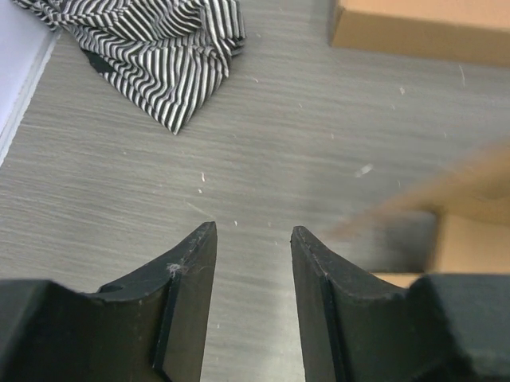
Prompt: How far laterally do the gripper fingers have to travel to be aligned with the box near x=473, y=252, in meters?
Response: For the box near x=473, y=252: 0.197 meters right.

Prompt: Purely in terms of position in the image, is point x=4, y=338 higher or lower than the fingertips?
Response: Point x=4, y=338 is lower in the image.

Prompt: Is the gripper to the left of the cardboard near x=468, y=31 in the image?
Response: Yes

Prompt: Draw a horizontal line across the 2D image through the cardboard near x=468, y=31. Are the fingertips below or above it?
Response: The fingertips appear below the cardboard near x=468, y=31 in the 2D image.

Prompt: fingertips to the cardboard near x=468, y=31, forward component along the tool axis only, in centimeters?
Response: About 28.9 centimeters along the axis.

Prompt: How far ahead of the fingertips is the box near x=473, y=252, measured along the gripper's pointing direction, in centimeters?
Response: 5.2 centimeters forward.

